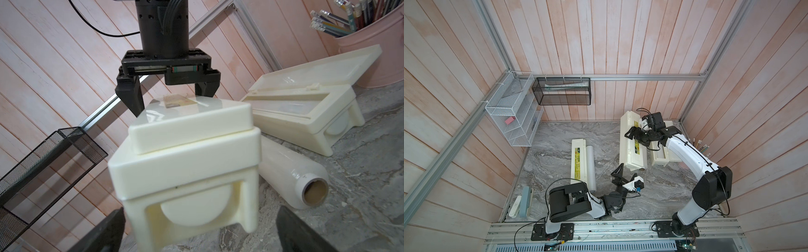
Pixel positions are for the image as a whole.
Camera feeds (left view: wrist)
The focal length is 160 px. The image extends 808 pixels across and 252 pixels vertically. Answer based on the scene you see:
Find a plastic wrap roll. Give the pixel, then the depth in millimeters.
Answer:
(292, 173), 215 millimeters

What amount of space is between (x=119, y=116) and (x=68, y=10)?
0.369 meters

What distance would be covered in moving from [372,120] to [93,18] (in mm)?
798

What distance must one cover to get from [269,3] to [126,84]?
23.78 inches

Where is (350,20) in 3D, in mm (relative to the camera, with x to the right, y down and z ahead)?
(241, -161, 257)

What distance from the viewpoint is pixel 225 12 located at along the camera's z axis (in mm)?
638

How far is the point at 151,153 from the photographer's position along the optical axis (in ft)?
0.274

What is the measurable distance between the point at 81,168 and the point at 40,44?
415 millimetres

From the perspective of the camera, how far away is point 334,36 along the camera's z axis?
0.302 metres

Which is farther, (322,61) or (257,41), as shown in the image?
(257,41)

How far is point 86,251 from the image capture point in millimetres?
63

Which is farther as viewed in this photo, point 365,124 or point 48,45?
point 48,45

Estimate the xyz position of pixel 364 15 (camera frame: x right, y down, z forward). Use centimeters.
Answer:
(25.8, -16.5, 25.1)

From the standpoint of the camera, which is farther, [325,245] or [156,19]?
[156,19]

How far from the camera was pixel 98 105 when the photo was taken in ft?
1.849

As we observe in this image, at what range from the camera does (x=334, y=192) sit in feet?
0.717

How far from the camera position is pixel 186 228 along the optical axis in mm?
104

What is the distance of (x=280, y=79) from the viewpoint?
0.419 metres
